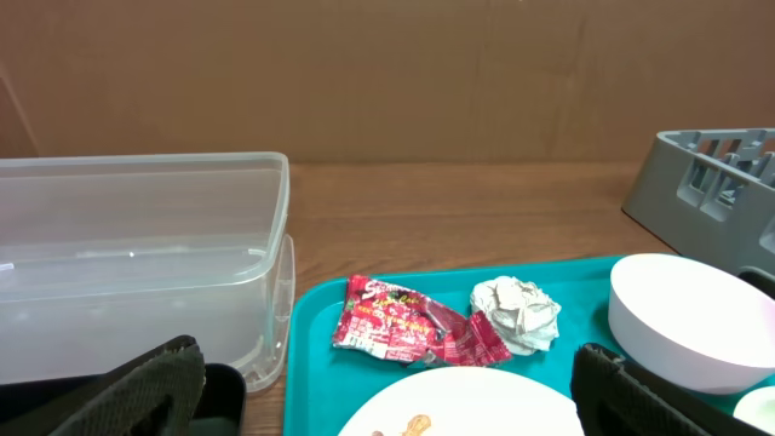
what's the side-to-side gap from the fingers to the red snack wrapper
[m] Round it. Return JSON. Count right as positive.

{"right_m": 0.01}

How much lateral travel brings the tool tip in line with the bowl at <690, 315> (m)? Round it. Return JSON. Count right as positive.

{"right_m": 0.22}

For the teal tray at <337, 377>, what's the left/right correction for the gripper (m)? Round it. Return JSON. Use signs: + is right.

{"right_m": -0.04}

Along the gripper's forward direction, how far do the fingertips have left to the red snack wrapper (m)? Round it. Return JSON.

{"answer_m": 0.17}

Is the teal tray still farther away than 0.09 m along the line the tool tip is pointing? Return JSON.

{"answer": true}

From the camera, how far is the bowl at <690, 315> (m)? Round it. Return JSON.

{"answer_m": 0.28}

